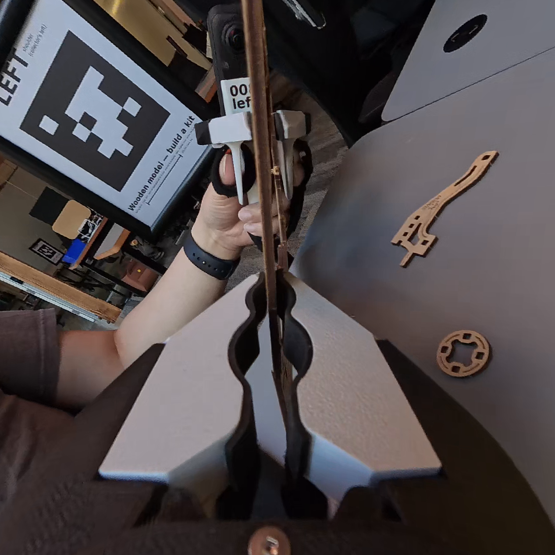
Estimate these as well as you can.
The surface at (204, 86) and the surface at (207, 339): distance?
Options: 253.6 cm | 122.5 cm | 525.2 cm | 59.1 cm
253.6 cm
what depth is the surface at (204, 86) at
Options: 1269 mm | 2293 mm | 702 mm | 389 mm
2293 mm
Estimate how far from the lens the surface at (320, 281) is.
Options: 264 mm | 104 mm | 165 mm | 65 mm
264 mm
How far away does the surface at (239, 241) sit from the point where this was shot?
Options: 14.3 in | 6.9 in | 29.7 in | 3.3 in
14.3 in
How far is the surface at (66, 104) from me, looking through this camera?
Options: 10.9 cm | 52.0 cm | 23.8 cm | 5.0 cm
52.0 cm
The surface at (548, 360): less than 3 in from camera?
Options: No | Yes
No
